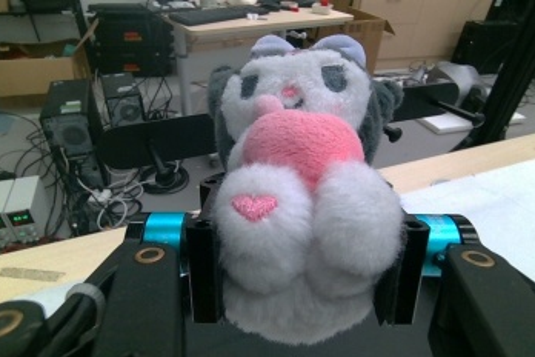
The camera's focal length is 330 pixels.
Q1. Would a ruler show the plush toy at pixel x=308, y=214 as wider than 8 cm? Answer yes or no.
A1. no

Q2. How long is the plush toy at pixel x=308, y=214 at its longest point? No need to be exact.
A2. close to 8 cm

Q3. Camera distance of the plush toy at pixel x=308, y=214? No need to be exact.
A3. 7 cm from the camera.

